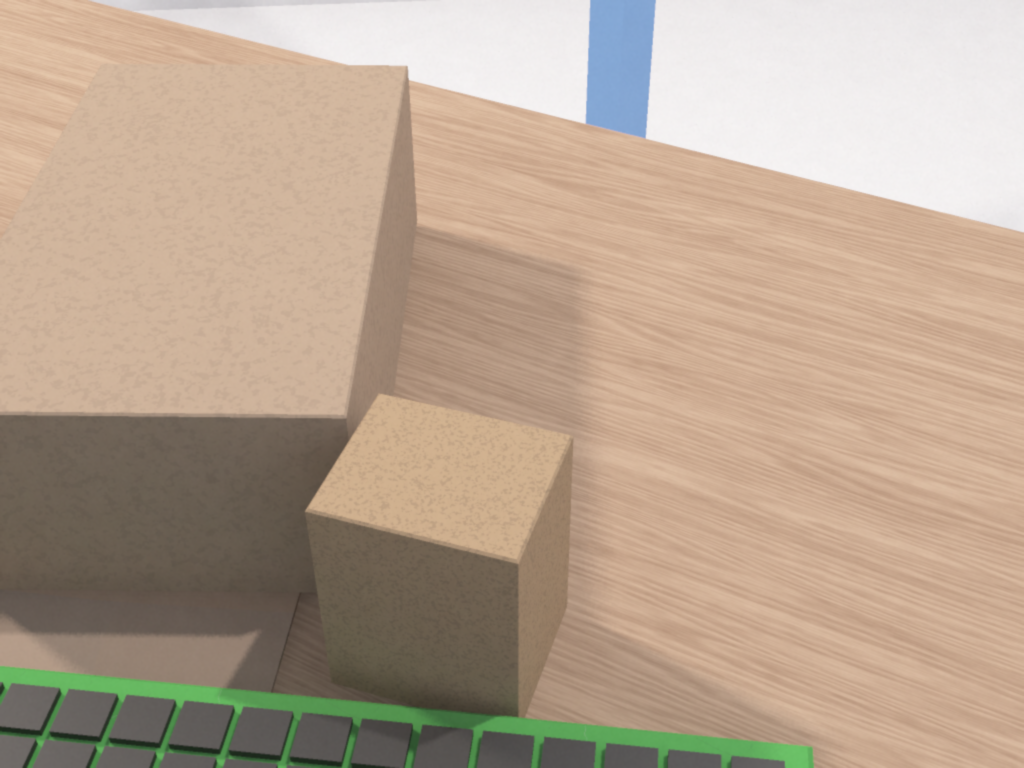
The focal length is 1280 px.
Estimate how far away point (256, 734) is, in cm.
39.5
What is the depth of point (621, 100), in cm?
164.1
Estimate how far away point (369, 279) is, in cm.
46.1
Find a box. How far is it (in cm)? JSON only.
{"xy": [443, 557], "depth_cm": 37.1}
